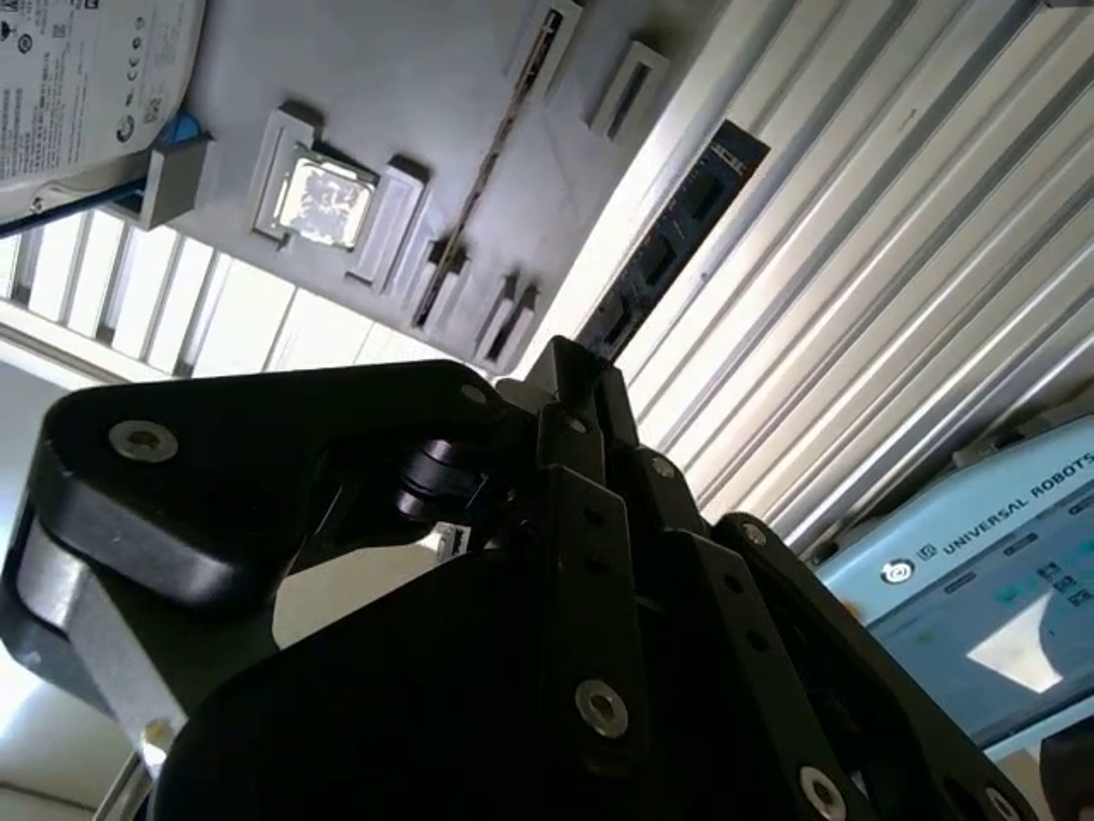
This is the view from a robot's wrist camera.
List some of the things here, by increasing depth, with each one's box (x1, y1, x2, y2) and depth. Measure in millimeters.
gray fixture plate: [173, 0, 721, 373], 266 mm
silver CPU chip: [274, 147, 374, 250], 281 mm

